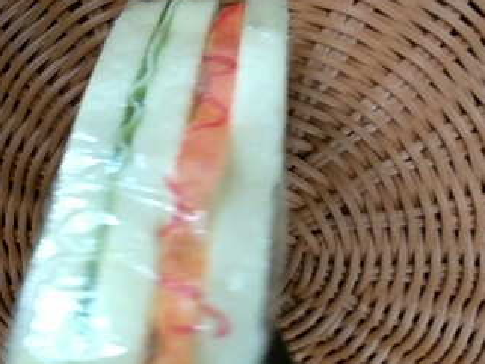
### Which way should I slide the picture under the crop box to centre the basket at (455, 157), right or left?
Left.

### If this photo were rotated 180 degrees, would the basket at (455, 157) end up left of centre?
Yes.

